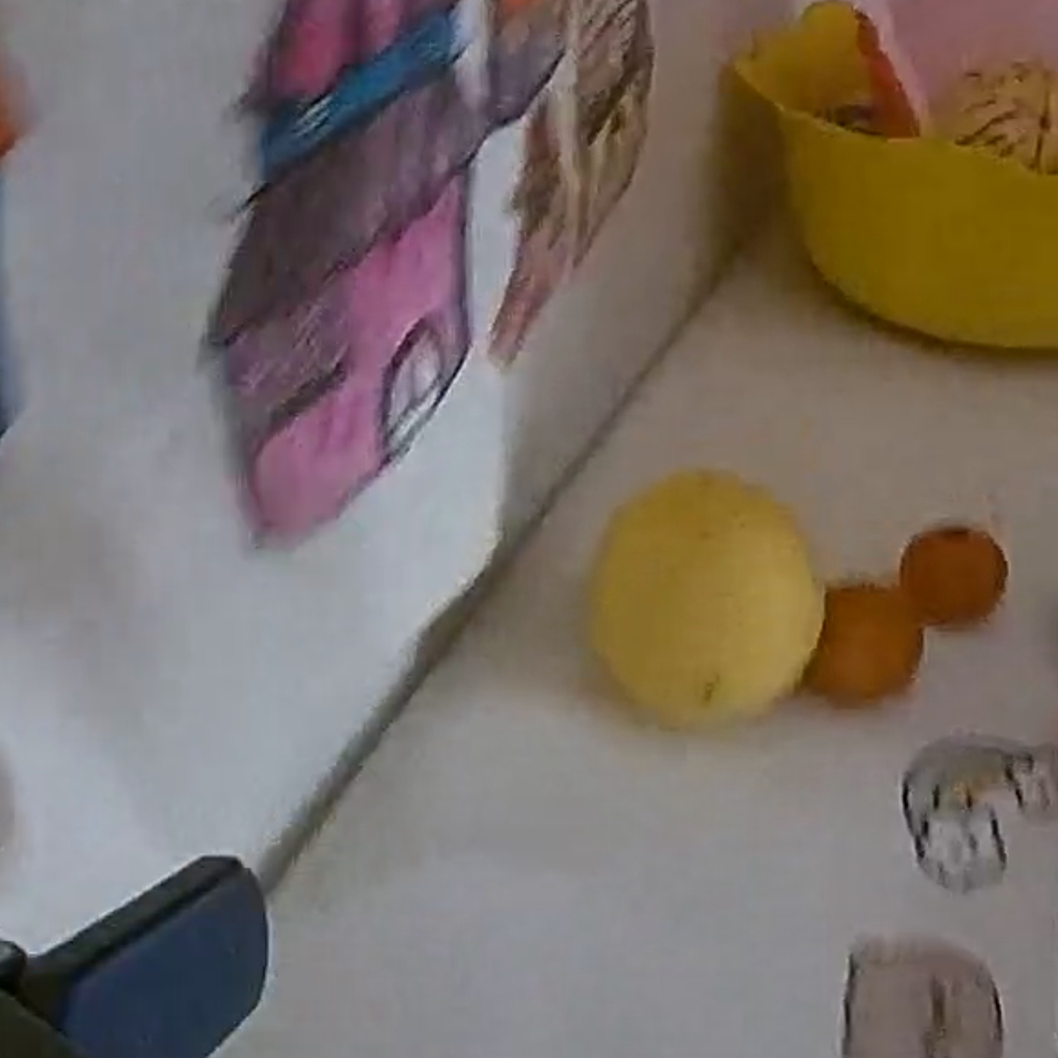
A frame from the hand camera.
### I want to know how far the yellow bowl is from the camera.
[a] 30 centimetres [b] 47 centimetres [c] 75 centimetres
b

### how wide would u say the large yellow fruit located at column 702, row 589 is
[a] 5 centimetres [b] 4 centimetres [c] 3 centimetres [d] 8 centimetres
a

